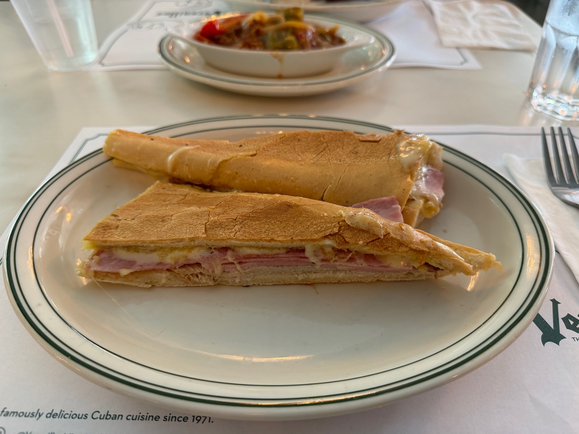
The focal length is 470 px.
The distance from the camera to the stewed peppers dish is 50.7 cm.
The distance from the camera to the ham slice at (249, 261) is 28.4 cm.
The distance from the camera to the sandwich half at (260, 242) is 27.2 cm.
The distance from the camera to the white ceramic plate at (280, 318) is 26.2 cm.
